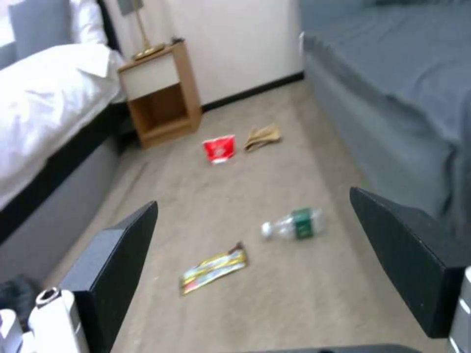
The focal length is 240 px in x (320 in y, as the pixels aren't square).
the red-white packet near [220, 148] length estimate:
148 mm
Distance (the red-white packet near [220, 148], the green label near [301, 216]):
631 mm
